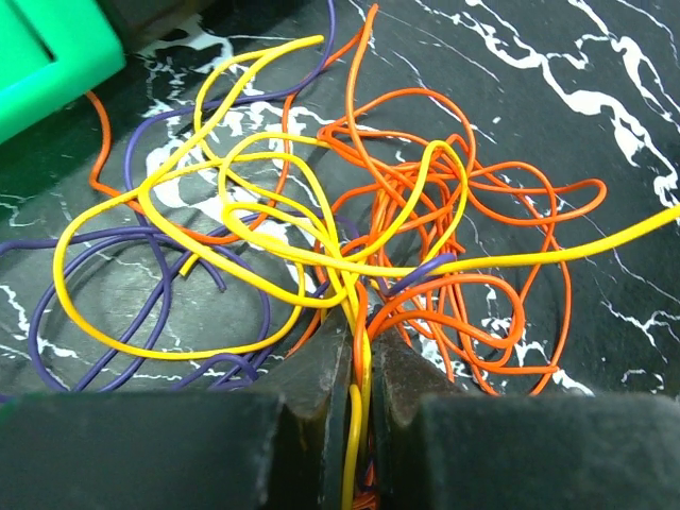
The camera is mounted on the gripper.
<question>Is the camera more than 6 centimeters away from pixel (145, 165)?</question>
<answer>Yes.</answer>
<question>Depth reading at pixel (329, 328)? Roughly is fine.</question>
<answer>12 centimeters.</answer>
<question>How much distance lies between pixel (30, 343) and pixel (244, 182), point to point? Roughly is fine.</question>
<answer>7 centimeters.</answer>
